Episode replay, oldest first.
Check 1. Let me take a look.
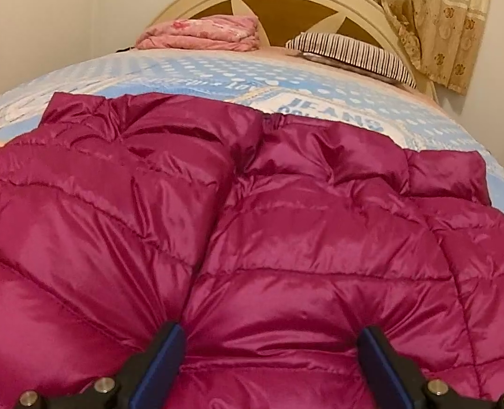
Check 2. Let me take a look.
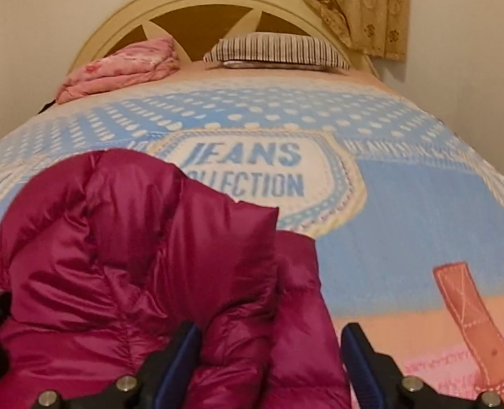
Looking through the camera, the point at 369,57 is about 1354 mm away.
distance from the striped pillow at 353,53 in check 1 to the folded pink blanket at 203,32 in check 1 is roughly 666 mm
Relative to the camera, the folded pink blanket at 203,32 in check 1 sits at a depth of 1116 mm.
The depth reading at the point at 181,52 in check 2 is 1371 mm.
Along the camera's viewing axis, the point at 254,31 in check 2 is 1302 mm out.
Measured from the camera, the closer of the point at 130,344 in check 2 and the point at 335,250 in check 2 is the point at 130,344 in check 2.
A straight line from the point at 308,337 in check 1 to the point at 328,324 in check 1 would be 9 mm long.
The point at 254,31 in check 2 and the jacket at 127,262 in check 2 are 1513 mm apart.
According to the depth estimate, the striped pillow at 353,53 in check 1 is 1126 mm from the camera.
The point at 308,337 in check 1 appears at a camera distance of 93 mm.
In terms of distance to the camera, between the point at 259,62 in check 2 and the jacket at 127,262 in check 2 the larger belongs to the point at 259,62 in check 2.
